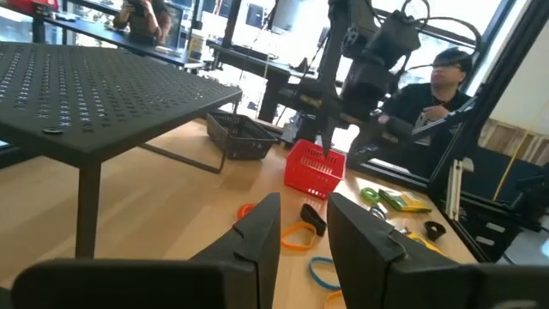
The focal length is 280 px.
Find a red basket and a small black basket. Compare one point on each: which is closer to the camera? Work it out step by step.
Red basket: pixel (315, 172), depth ~ 51.0 cm
Small black basket: pixel (252, 141), depth ~ 57.1 cm
Compare the depths: 51.0 < 57.1
Answer: red basket
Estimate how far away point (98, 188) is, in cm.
17.3
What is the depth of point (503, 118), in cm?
348.0
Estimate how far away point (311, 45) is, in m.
1.213
